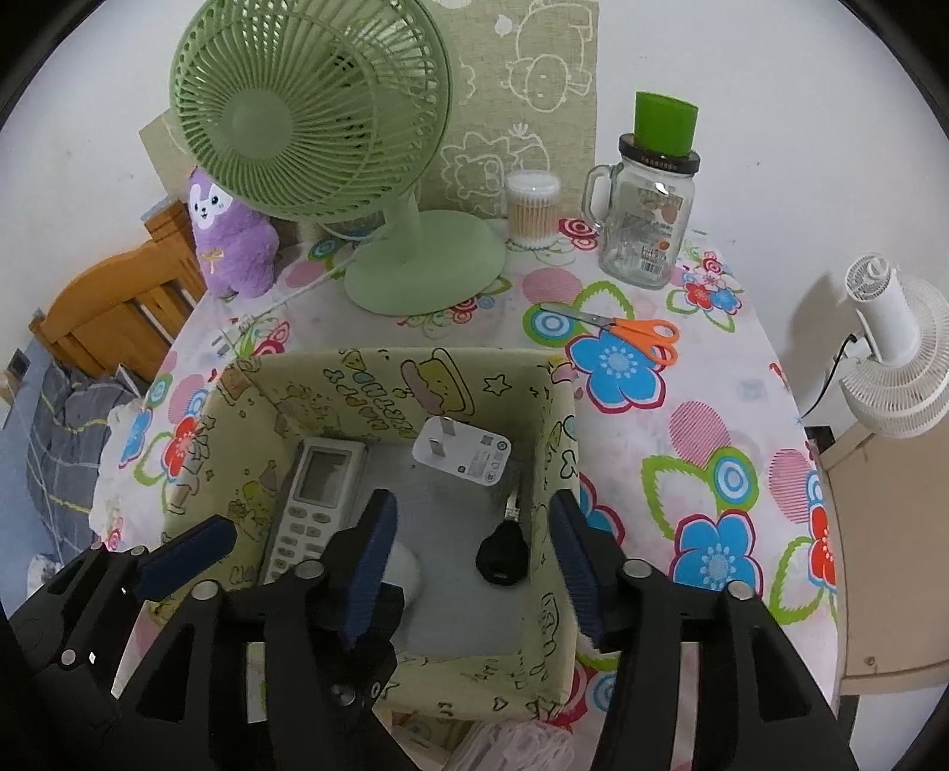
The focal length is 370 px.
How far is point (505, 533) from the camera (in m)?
0.21
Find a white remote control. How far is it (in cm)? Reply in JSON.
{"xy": [318, 505], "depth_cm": 20.9}
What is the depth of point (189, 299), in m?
0.53
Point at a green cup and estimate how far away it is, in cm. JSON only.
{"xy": [665, 124], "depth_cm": 18.7}
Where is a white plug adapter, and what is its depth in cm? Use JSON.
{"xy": [463, 454], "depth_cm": 17.9}
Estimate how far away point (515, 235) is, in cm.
36.5
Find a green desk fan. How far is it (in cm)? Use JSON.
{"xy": [333, 137], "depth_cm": 15.3}
